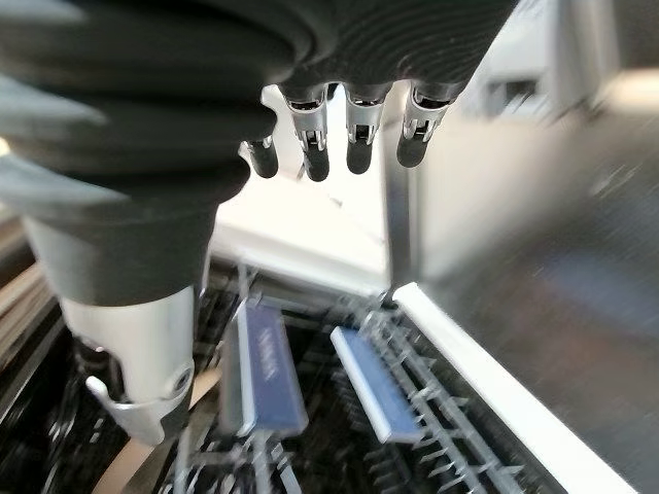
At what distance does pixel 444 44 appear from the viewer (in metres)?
0.074

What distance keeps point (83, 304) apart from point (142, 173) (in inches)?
1.29

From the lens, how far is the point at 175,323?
7.9 cm

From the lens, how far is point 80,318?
2.79 inches

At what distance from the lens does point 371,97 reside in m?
0.125

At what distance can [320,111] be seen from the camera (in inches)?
5.53

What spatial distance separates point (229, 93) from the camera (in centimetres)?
5.7

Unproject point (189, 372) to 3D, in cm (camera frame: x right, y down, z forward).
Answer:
(-3.7, 3.2, 9.6)

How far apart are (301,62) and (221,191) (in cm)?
3.4

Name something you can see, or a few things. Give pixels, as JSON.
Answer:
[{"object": "dishwasher rack", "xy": [341, 413]}]

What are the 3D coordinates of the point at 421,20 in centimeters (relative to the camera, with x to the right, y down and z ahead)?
(2.2, -5.0, 6.6)

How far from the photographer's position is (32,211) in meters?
0.053

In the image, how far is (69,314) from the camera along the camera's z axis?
72 mm

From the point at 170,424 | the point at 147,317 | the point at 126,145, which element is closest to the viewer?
the point at 126,145

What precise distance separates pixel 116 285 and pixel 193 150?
32 millimetres

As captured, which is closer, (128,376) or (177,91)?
(177,91)

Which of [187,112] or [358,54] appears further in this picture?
[358,54]
